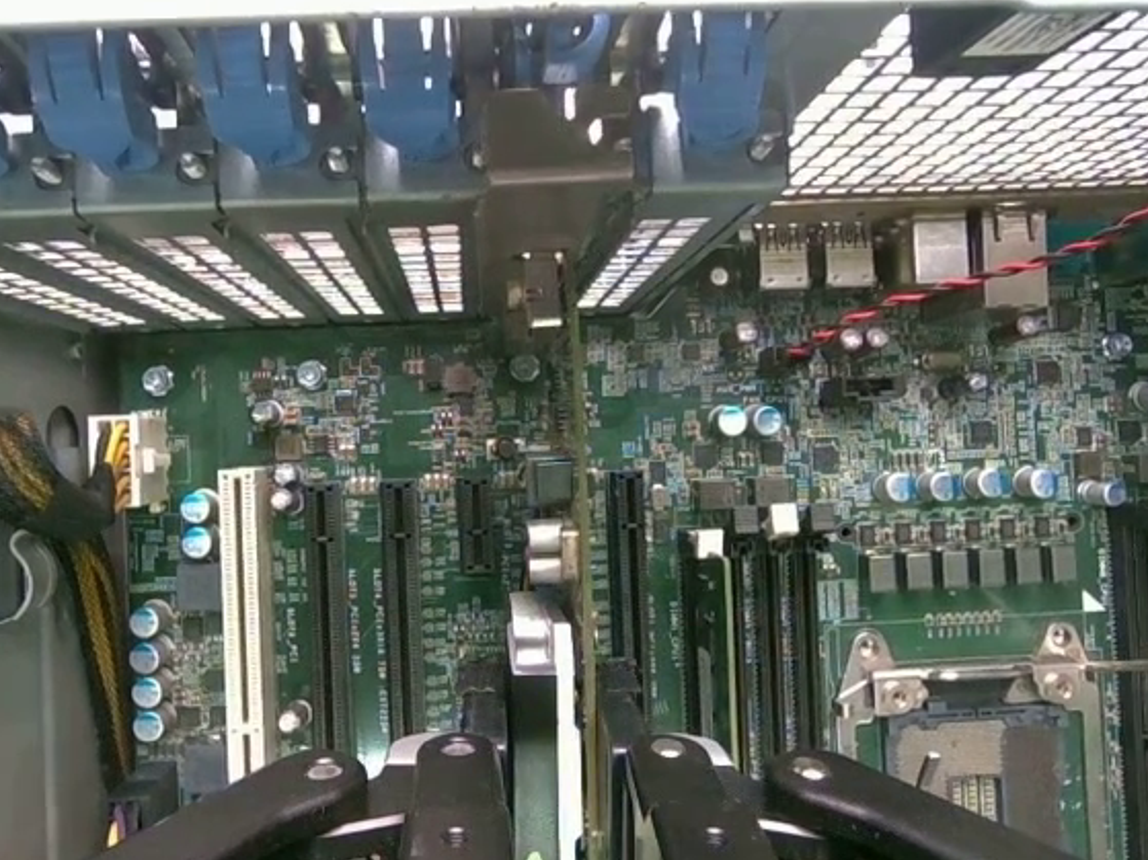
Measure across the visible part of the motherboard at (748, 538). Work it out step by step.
Actual size ≈ 26.3 cm
Edge pixels: (172, 494), (1112, 567)
Size in the image = √((1112 − 172)² + (567 − 494)²) = 943 px
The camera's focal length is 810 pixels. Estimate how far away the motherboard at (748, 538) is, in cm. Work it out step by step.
Distance from the camera = focal length × actual size ÷ size in the image = 810 × 26.3 ÷ 943 = 22.6 cm
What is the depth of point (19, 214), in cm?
11.4
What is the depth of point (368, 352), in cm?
22.1
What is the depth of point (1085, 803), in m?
0.224
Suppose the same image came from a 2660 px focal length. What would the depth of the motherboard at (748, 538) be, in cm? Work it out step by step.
Distance from the camera = focal length × actual size ÷ size in the image = 2660 × 26.3 ÷ 943 = 74.2 cm
